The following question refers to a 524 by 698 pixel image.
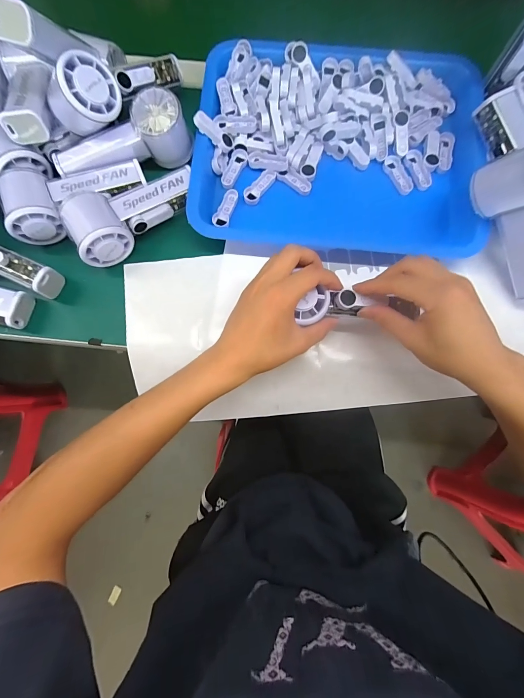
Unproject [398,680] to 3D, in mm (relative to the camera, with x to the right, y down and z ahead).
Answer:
(90, 219, 203)

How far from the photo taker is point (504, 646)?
0.813 ft

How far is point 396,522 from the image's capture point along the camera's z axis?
1.483 ft

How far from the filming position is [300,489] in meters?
0.424

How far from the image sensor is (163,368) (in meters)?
0.352

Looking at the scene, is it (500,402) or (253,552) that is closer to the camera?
(500,402)

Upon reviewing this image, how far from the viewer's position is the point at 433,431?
103.5 centimetres

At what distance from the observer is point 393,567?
1.132ft

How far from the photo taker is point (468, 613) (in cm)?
27.8

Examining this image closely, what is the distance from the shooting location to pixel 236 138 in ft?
1.212

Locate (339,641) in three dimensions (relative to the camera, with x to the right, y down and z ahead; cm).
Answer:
(5.8, 21.8, 23.0)

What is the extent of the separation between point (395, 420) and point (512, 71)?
3.094 feet

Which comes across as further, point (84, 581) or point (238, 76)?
point (84, 581)

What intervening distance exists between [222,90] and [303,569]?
0.576 meters

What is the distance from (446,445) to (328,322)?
951mm

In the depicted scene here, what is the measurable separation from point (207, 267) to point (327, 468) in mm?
311

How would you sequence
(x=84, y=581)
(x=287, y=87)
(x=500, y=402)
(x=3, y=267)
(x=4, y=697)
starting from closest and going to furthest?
1. (x=4, y=697)
2. (x=500, y=402)
3. (x=3, y=267)
4. (x=287, y=87)
5. (x=84, y=581)

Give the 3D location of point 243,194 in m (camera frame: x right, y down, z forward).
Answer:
(-0.022, -0.184, 0.367)

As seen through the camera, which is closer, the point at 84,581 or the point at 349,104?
the point at 349,104

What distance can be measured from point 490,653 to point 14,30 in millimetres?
663

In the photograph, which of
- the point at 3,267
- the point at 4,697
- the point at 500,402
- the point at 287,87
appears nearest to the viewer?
the point at 4,697

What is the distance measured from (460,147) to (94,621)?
1.404 m

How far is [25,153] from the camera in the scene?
33.3 cm
